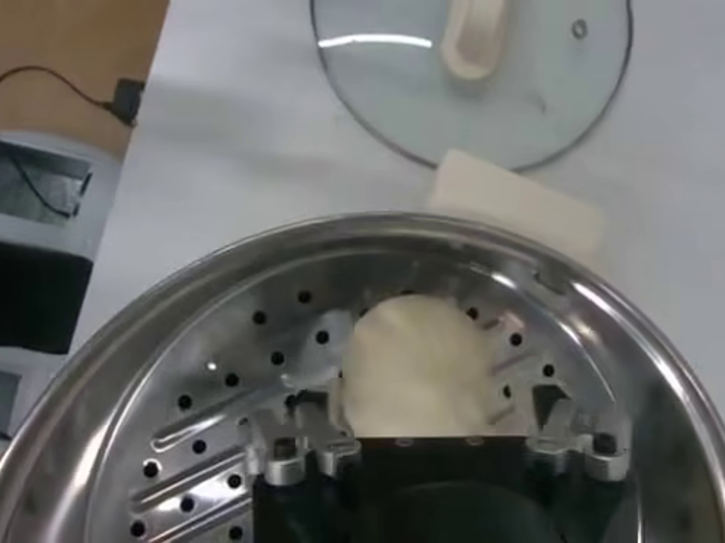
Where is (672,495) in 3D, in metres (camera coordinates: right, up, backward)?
(0.138, -0.100, -0.201)

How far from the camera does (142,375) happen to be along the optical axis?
23.7 cm

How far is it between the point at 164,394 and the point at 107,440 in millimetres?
30

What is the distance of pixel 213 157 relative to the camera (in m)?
0.414

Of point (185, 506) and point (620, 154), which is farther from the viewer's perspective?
point (620, 154)

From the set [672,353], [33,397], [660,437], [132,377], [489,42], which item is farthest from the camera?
[33,397]

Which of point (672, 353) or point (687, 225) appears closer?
point (672, 353)

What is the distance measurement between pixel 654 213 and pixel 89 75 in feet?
4.040

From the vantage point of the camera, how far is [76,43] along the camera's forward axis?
3.875 ft

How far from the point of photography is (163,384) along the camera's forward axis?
245 mm

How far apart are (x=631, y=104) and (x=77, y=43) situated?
1.233m

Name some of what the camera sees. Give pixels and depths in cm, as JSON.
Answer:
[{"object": "perforated floor", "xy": [211, 400], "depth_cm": 24.7}, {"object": "baozi", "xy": [420, 362], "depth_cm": 24.3}]

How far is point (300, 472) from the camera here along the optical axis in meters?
0.146

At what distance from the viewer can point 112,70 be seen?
3.857ft

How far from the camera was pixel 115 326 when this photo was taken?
0.583 feet

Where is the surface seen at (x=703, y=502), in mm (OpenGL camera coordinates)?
(143, -97, -188)

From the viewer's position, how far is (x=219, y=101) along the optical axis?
41.9 centimetres

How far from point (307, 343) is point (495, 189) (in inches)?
4.77
